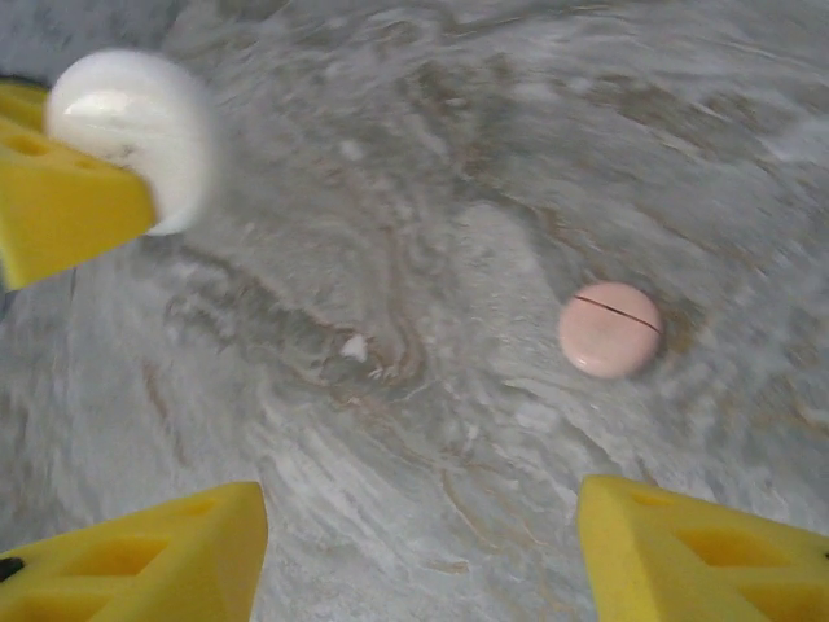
For a two-finger grasp, how wide is the pink disc at [609, 324]? (in mm) Just the number.
48
From where this photo was taken, how far away is the white disc at [124, 106]? (in mm) Just the number.
131
